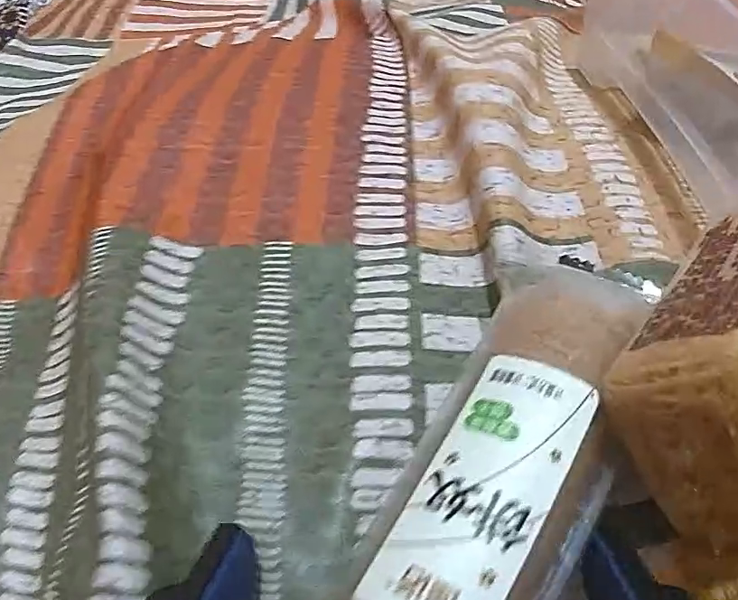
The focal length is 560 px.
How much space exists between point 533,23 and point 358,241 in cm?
17.7

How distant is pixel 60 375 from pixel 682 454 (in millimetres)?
183

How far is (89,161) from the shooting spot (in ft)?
0.769

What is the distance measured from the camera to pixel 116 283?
156 mm

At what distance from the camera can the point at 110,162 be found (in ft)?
0.658

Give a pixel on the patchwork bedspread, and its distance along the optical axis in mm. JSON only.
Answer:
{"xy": [149, 257], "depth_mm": 169}

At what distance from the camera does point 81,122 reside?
9.81 inches

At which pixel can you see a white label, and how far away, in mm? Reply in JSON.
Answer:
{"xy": [476, 519], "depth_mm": 90}

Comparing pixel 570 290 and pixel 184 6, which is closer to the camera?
pixel 570 290

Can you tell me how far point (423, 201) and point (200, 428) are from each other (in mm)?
109

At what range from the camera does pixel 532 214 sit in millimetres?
175

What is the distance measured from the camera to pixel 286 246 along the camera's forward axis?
0.179m

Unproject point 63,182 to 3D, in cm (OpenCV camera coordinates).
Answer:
(-14.1, -5.9, 22.6)

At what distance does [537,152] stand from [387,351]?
0.100 meters

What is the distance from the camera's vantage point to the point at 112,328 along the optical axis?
0.144 meters

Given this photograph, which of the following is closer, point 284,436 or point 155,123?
point 284,436

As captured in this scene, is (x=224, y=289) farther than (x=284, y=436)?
Yes

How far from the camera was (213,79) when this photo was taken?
24.7 centimetres

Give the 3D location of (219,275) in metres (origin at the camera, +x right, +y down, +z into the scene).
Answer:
(-0.047, -0.009, 0.171)
